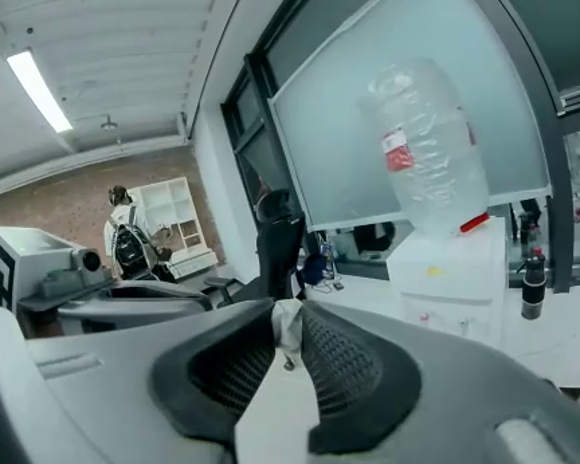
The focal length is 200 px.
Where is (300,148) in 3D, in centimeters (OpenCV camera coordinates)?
(8.2, -67.2, 153.8)

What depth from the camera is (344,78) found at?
0.990 metres

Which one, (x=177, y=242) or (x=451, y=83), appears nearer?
(x=451, y=83)

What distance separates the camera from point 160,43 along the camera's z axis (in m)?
1.204

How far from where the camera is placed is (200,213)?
10.226 feet

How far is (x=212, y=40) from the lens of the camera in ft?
4.296

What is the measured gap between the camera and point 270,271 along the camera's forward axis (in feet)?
3.661

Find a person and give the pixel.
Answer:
[129, 240]

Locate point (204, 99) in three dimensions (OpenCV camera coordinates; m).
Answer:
(-1.096, -1.652, 2.134)

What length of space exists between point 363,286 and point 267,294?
1.998ft

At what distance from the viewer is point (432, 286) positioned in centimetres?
43.7

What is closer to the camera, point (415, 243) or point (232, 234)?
point (415, 243)

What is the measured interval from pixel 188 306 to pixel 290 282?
1.190 metres

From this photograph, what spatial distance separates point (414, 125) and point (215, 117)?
2626 millimetres

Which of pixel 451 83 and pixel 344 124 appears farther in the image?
pixel 344 124

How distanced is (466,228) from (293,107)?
1479mm

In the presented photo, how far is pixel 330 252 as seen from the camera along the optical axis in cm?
158.4

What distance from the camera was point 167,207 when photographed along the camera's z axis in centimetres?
280.2
